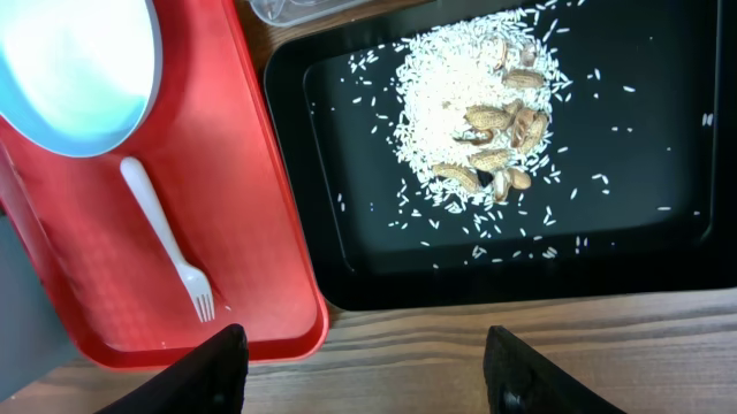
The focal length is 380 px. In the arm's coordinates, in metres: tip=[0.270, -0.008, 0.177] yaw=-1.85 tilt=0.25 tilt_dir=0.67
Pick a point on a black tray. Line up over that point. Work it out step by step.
Black tray: pixel (656, 251)
Spot straight below the gripper: (418, 183)
Offset right in the picture: about 0.159 m
Offset up in the picture: about -0.037 m
Picture right, in the arm's axes = (cos(yaw), sin(yaw)) = (cos(-1.85), sin(-1.85)) = (-0.276, -0.961)
Picture up, in the arm's axes = (-sin(yaw), cos(yaw)) = (0.961, -0.276)
Move = offset right * picture right + offset up * picture up = 0.159 * (-0.276, -0.961) + (-0.037) * (0.961, -0.276) = (-0.079, -0.143) m
Target = tip + move = (0.270, -0.008) + (-0.079, -0.143) = (0.191, -0.151) m
Length of the move = sqrt((-0.079)^2 + (-0.143)^2) = 0.163 m
Lined up before the move (within 0.02 m)? 0.163 >= 0.02, so no
